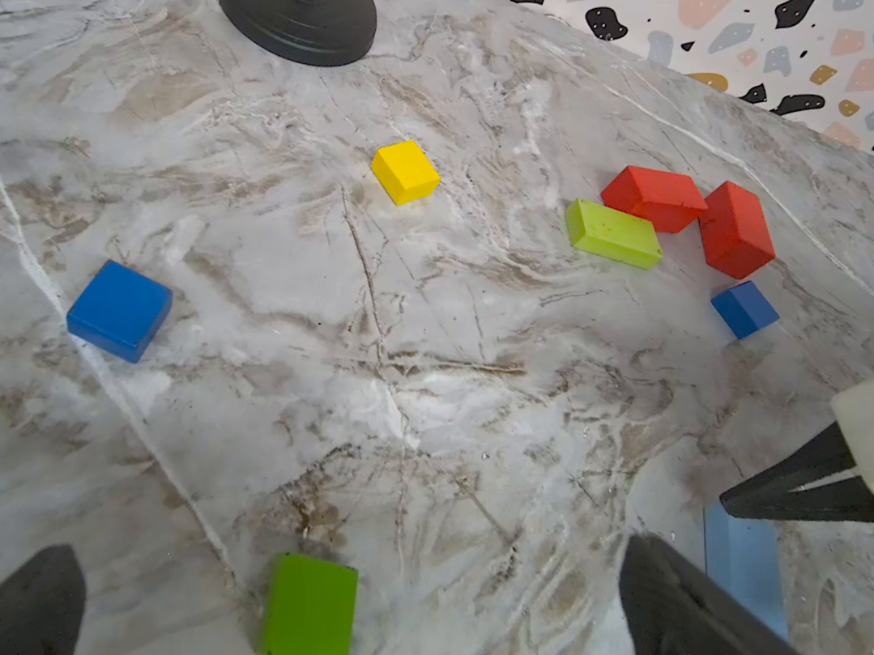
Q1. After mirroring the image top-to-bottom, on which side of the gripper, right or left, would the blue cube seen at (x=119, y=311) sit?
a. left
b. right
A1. a

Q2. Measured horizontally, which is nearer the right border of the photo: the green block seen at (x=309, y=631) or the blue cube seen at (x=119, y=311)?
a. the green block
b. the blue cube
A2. a

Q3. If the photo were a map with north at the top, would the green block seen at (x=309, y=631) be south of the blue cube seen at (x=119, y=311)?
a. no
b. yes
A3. b

